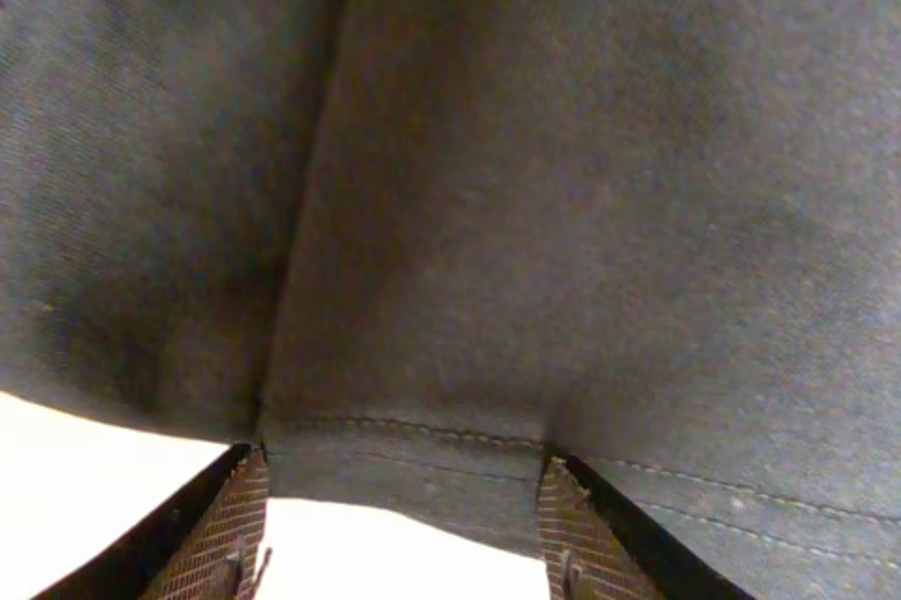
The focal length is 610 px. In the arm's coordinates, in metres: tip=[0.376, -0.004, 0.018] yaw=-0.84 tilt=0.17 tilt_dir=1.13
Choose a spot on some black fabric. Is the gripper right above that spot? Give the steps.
Black fabric: pixel (600, 155)
Spot straight below the gripper: (407, 433)
Error right in the picture ≈ 0.031 m
Error up in the picture ≈ 0.048 m
Picture right, in the arm's axes = (cos(yaw), sin(yaw)) = (cos(-0.84), sin(-0.84)) = (0.667, -0.745)
Picture up, in the arm's axes = (-sin(yaw), cos(yaw)) = (0.745, 0.667)
Move = error right × picture right + error up × picture up = 0.031 × (0.667, -0.745) + 0.048 × (0.745, 0.667) = (0.056, 0.009) m
Goal = tip + move = (0.376, -0.004) + (0.056, 0.009) = (0.432, 0.005) m
Distance to move = √(0.056² + 0.009²) = 0.057 m
Lined up (within 0.02 m)? 0.057 ≥ 0.02, so no
